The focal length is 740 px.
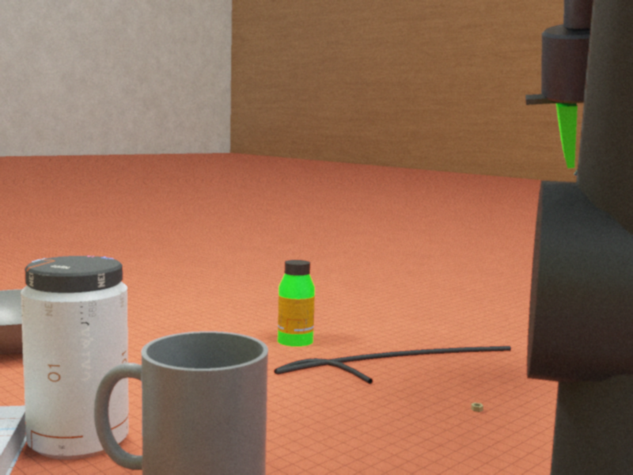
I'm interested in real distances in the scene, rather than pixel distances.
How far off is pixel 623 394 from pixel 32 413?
42.3 centimetres

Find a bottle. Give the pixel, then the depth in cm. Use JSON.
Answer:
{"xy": [296, 305], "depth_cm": 83.4}

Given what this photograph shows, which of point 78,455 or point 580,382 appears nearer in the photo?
point 580,382

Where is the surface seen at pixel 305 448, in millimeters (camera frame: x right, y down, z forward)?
(-8, 167, 585)

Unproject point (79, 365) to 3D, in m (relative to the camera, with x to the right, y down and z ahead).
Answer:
(-0.173, 0.093, 0.539)

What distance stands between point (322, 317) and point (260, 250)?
49.0 centimetres

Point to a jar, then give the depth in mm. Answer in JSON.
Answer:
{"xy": [73, 352], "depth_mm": 536}

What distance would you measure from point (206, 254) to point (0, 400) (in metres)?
0.73

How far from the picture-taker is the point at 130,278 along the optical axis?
45.79 inches

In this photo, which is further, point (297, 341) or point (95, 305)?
point (297, 341)

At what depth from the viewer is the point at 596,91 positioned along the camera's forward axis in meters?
0.31

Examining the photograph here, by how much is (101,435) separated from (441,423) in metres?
0.29

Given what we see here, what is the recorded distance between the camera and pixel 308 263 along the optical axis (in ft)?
2.77

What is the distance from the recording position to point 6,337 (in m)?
0.75

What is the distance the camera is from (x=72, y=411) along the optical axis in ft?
1.78

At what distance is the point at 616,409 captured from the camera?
1.039ft

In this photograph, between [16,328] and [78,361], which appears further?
[16,328]

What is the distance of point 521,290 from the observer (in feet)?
3.82

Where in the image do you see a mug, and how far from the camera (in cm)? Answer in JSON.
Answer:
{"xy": [194, 405], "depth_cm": 44.2}

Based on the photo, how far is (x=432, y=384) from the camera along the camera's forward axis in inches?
28.97
